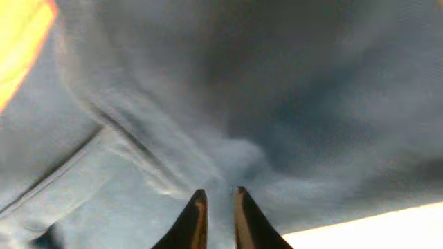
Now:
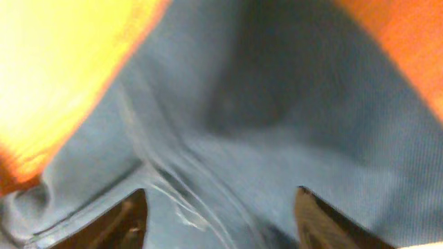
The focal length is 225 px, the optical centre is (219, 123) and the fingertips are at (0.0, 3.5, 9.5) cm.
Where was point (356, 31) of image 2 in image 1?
out of view
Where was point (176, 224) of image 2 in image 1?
[150, 195]
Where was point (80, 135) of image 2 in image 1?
[20, 100]
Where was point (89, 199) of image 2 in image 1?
[40, 178]
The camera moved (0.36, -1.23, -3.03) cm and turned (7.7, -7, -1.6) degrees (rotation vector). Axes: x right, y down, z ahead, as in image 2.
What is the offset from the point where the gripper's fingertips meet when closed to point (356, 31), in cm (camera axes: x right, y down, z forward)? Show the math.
In image 1: out of view, so can't triangulate
Depth ≈ 12.4 cm
Right of the camera ≈ 7.7 cm
Down from the camera ≈ -5.1 cm
From the fingertips = (right, down, depth) - fingertips = (7.7, -5.1, 12.4) - (0.0, 3.5, 9.5) = (7.7, -8.6, 2.9) cm
Between the fingers? no
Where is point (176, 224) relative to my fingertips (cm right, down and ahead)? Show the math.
In image 1: (150, 195)
Lens distortion: small
Corrected for the turn = (150, 195) rotated by (-7.7, 7, 1.6) degrees = (174, 226)
Parallax in x = 174 - 176 = -2 px, too small to triangulate
Depth ≈ 20.7 cm
Right of the camera = (x - centre x) · depth / focal length = (176 - 219) · 20.7 / 225 = -4.0 cm
Down from the camera = (y - centre y) · depth / focal length = (224 - 123) · 20.7 / 225 = 9.3 cm
From the fingertips = (right, down, depth) - fingertips = (-4.0, 9.3, 20.7) - (0.0, 3.5, 9.5) = (-4.0, 5.8, 11.2) cm
Between the fingers? no
